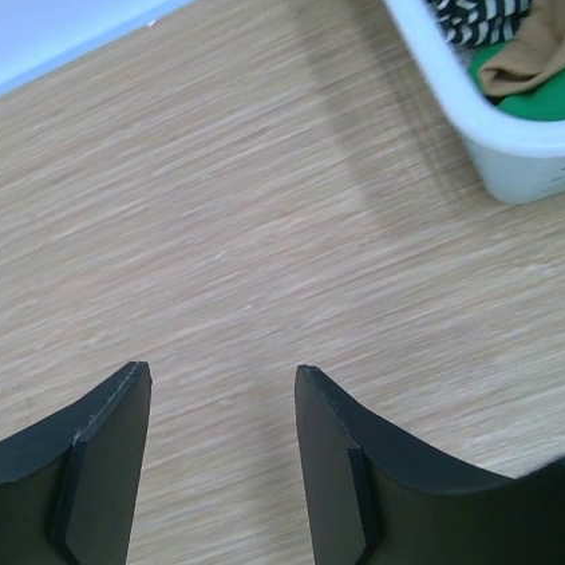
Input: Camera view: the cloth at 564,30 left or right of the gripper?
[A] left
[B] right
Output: B
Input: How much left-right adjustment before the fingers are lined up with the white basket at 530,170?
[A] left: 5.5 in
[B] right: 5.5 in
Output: B
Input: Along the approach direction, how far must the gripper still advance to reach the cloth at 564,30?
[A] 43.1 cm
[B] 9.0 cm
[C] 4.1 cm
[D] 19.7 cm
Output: D
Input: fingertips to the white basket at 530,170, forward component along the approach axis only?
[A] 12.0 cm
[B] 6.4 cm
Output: A
